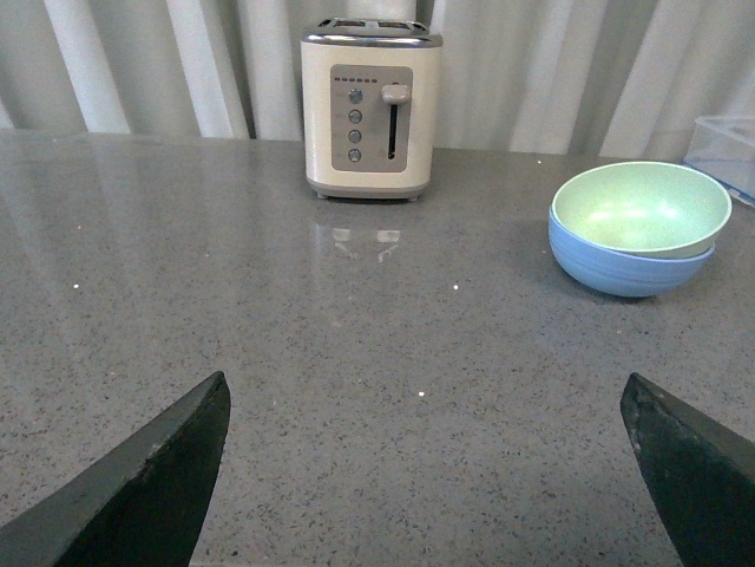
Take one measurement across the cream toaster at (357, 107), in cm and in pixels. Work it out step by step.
Physical size ≈ 14.3 cm
Edge pixels: (304, 107), (436, 109)
Apparent size = √((436 - 304)² + (109 - 107)²) = 132 px
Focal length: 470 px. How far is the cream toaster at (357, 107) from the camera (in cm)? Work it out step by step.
Depth = focal length · physical size / apparent size = 470 · 14.3 / 132 = 50.9 cm
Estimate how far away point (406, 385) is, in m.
0.311
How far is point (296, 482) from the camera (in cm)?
24.6
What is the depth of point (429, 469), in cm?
25.6
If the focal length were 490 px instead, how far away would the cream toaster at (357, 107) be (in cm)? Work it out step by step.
Depth = focal length · physical size / apparent size = 490 · 14.3 / 132 = 53.1 cm
